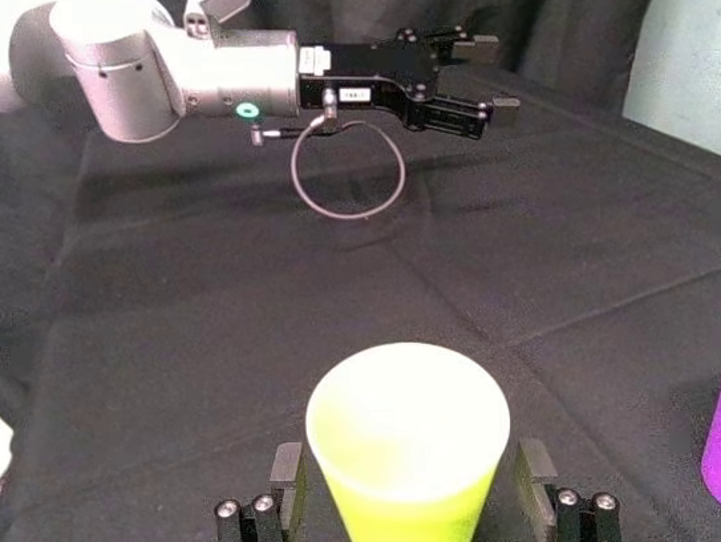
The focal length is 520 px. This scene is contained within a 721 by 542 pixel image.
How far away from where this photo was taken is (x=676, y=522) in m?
0.207

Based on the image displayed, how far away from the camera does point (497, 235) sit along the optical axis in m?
0.403

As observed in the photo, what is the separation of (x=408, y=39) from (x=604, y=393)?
27.4 cm

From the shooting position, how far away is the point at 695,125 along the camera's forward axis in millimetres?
806

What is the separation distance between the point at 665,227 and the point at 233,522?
385mm

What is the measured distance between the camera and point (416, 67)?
1.181 feet

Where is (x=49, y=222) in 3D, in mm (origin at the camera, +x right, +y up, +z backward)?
(-520, 81, -890)

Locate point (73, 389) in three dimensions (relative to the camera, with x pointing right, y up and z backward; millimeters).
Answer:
(-163, -68, -299)

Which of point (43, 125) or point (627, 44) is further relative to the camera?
point (43, 125)

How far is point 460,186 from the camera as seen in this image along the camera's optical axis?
47.8 cm

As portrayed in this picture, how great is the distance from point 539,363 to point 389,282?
11.8 centimetres

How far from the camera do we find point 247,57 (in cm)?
34.5

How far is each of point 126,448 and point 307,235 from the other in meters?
0.213

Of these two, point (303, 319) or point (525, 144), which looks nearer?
point (303, 319)

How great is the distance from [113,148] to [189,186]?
0.566 feet

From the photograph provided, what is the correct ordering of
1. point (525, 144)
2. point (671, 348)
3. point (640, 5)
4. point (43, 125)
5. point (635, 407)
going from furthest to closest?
point (43, 125)
point (640, 5)
point (525, 144)
point (671, 348)
point (635, 407)

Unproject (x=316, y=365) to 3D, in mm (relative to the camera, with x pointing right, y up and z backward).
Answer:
(-25, -55, -300)

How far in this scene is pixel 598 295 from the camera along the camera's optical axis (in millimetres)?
335

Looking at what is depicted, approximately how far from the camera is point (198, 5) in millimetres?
318

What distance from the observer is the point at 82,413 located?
28.4cm

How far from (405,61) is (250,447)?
0.268m

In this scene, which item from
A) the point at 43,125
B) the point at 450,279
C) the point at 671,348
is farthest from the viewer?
the point at 43,125

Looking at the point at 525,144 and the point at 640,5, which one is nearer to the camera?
the point at 525,144
